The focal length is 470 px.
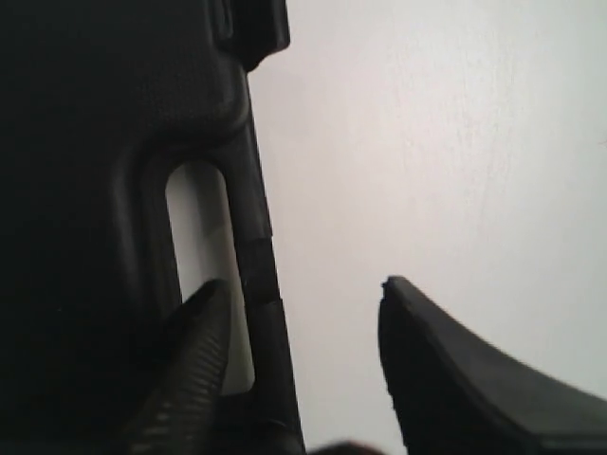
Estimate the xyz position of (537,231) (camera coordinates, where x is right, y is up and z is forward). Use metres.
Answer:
(0.106, -0.011, 0.211)

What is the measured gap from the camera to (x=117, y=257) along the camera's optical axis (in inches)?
5.49

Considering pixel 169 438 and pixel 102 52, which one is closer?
pixel 169 438

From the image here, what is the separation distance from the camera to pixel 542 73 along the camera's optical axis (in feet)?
0.688

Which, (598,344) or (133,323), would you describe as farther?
(598,344)

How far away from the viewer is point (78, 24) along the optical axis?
138 mm

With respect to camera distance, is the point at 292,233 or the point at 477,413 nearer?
the point at 477,413

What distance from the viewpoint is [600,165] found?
213 millimetres

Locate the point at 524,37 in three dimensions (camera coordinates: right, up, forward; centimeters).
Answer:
(9.9, 7.5, 20.8)

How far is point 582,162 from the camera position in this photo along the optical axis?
0.213 metres

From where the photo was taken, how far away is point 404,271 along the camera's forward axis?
206 millimetres

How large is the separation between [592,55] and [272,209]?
0.522 feet

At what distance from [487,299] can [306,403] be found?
0.092 m

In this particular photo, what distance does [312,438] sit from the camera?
20.3 centimetres

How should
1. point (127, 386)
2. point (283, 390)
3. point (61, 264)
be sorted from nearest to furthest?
point (127, 386) < point (61, 264) < point (283, 390)

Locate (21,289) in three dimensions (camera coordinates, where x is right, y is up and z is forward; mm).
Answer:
(-82, -24, 137)

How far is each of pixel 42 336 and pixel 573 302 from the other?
0.213 metres

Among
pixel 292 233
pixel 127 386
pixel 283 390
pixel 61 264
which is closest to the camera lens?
pixel 127 386

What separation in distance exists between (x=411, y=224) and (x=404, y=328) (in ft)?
0.332

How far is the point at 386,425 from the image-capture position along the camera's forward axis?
0.677ft

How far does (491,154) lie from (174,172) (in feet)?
0.452

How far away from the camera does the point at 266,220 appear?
0.536 ft

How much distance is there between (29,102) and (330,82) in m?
0.114
